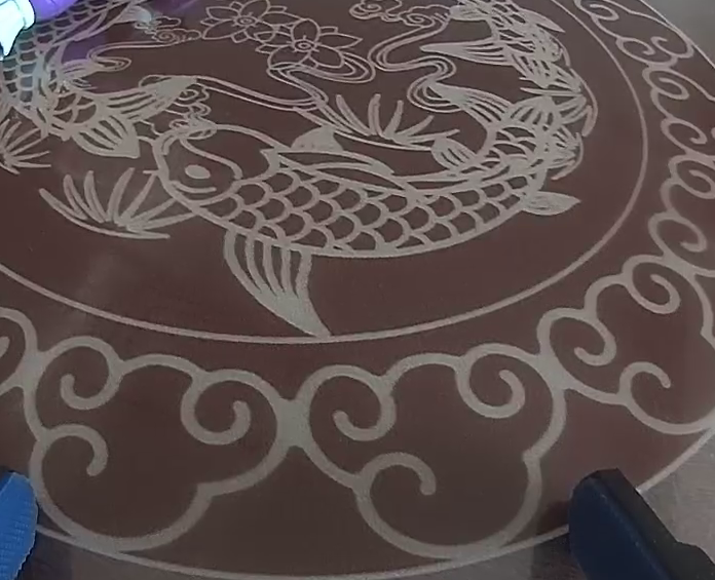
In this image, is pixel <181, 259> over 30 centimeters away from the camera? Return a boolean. false
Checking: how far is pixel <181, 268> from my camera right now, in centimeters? 14.7 centimeters
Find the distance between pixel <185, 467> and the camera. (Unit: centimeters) 11.9 centimeters
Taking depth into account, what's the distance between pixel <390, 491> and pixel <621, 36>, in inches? 8.5 inches
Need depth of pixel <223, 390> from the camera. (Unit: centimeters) 13.0 centimeters
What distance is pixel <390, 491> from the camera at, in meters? 0.120 meters
